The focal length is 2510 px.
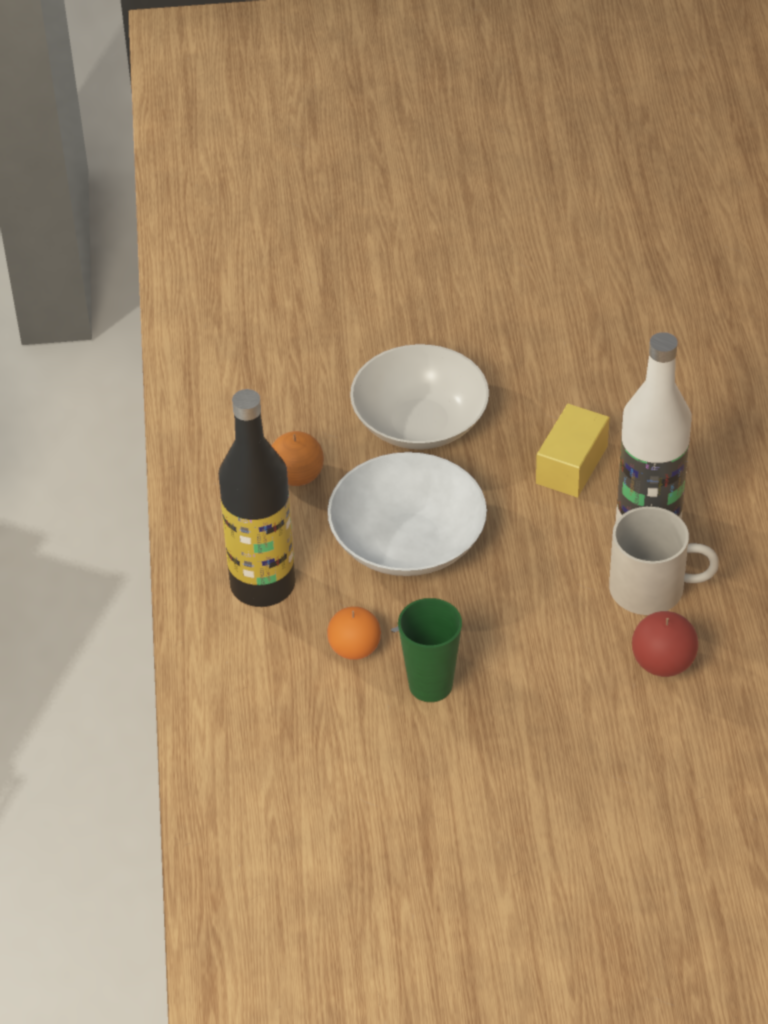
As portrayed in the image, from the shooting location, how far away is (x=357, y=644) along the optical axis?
9.114 feet

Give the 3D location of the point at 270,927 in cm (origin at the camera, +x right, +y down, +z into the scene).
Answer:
(-11.7, 42.8, 258.2)

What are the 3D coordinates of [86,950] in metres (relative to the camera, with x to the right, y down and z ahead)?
(-0.415, 0.611, 3.497)

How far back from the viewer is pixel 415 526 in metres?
2.941

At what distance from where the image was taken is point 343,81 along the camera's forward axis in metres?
3.504

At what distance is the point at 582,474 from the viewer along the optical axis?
2954 millimetres

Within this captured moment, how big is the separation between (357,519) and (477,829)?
450 mm

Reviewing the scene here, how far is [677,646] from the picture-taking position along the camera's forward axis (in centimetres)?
274.2

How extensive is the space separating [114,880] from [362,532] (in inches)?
35.03

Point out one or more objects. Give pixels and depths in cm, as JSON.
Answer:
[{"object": "mug", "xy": [652, 560], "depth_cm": 289.8}]

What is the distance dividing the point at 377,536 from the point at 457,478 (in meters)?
0.116

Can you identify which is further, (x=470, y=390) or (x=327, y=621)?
(x=470, y=390)

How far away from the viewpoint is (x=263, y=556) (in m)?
2.804

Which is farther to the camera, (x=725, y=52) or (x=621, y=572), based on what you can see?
(x=725, y=52)

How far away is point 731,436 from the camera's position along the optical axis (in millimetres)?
3032

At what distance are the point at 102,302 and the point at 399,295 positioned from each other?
4.183 ft

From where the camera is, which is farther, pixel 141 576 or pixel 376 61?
pixel 141 576

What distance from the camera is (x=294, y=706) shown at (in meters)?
2.773
